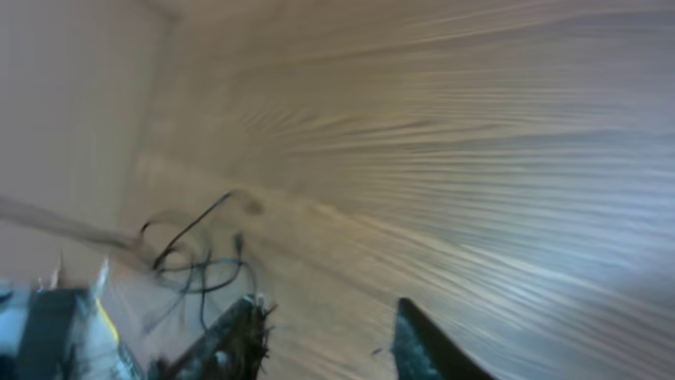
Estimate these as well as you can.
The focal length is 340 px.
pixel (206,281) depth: 23.4 inches.
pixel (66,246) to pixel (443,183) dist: 37.2 inches.
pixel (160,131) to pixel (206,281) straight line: 17.9 inches.
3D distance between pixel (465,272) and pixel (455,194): 3.0 inches.
